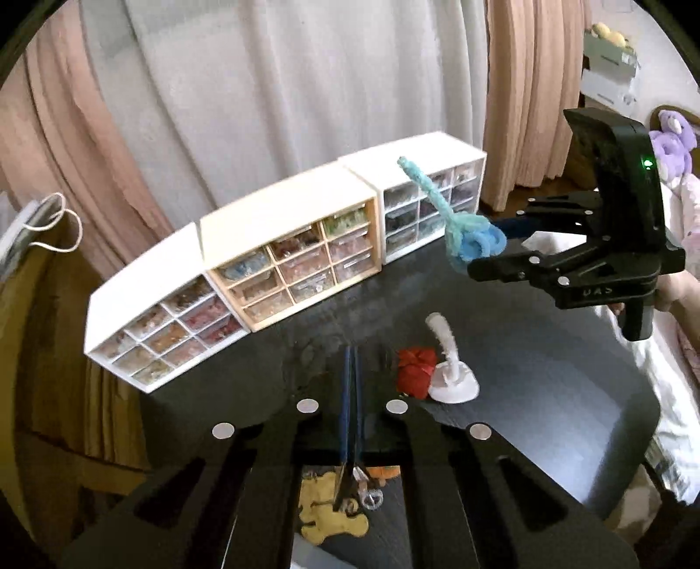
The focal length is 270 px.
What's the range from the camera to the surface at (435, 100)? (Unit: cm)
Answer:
72.7 centimetres or so.
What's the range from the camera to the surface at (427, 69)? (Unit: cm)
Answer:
Somewhere near 63.3 centimetres.
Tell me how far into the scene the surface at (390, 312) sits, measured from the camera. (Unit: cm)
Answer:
It's about 30.4 centimetres away.
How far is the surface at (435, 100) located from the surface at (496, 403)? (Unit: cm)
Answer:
92.4 centimetres or so.
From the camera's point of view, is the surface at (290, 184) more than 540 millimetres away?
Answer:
Nope
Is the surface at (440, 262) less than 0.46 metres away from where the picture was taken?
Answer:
Yep
